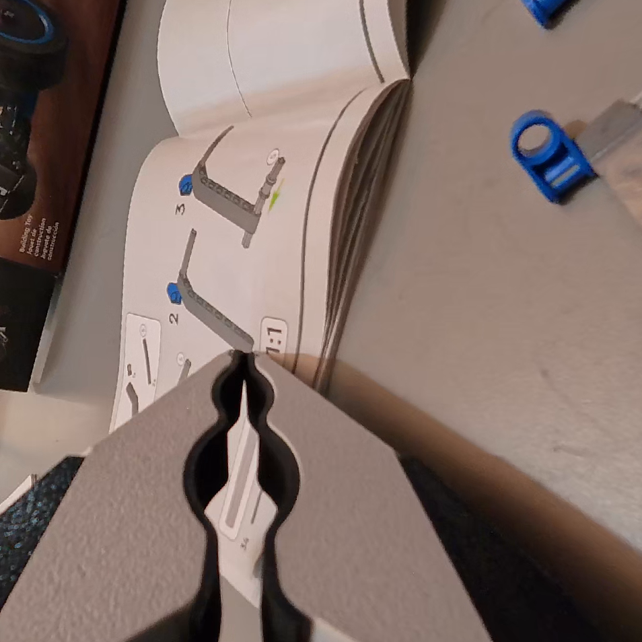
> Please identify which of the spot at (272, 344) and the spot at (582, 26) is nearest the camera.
The spot at (582, 26)
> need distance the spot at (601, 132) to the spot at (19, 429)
Approximately 300 mm
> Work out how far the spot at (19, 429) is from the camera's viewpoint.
Approximately 285 mm
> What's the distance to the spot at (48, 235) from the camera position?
Approximately 270 mm
